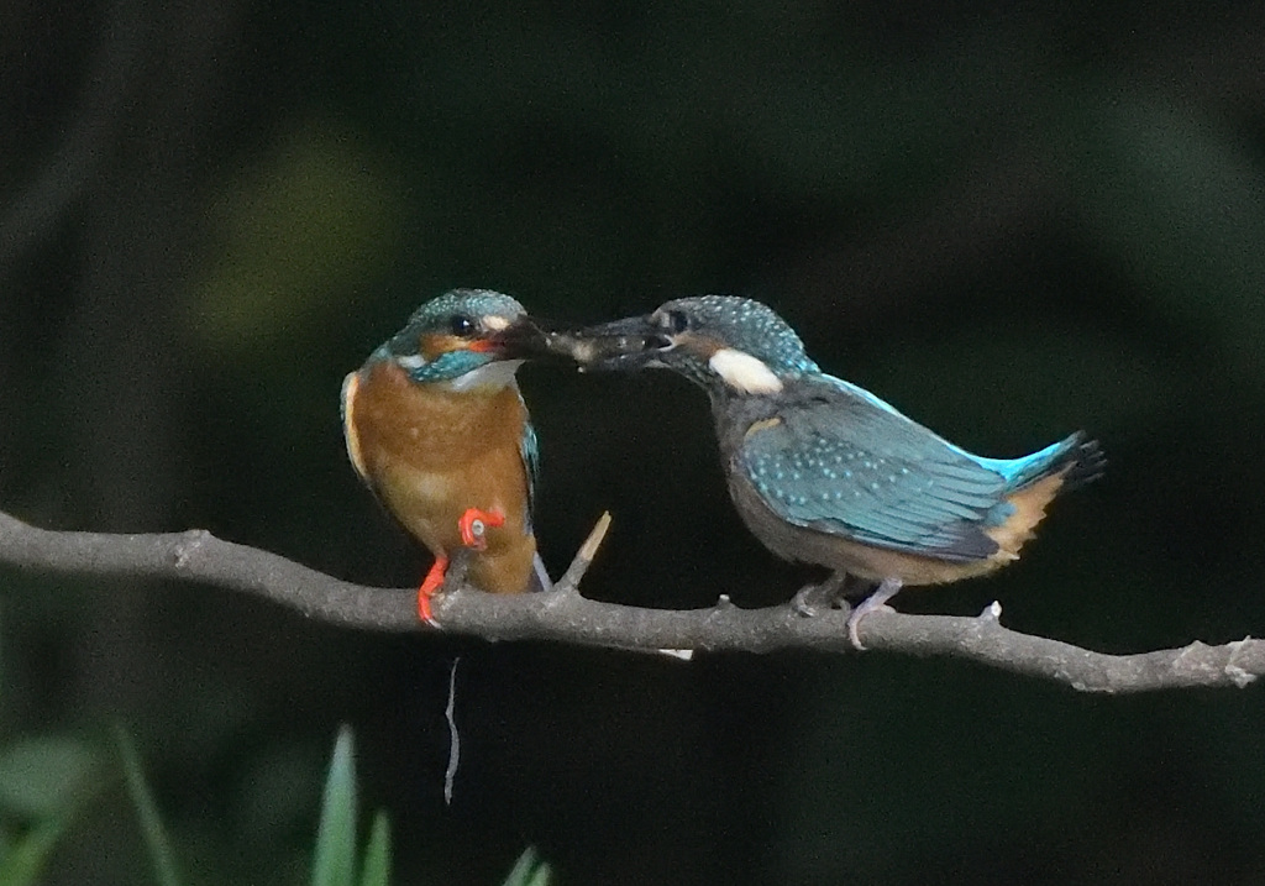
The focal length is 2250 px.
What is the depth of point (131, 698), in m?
0.899
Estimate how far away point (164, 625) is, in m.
0.914
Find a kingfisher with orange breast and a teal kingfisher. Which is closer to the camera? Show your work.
Kingfisher with orange breast: pixel (452, 438), depth ≈ 69.0 cm
Teal kingfisher: pixel (836, 455), depth ≈ 57.0 cm
Comparison: 57.0 < 69.0
Answer: teal kingfisher
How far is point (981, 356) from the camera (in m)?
0.798
